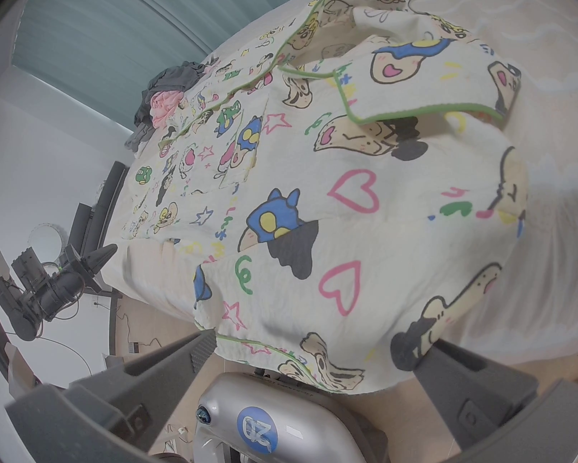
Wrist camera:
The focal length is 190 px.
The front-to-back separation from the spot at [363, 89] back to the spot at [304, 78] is 3.9 cm.
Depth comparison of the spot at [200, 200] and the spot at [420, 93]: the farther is the spot at [200, 200].
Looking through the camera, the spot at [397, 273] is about 6.4 cm away.
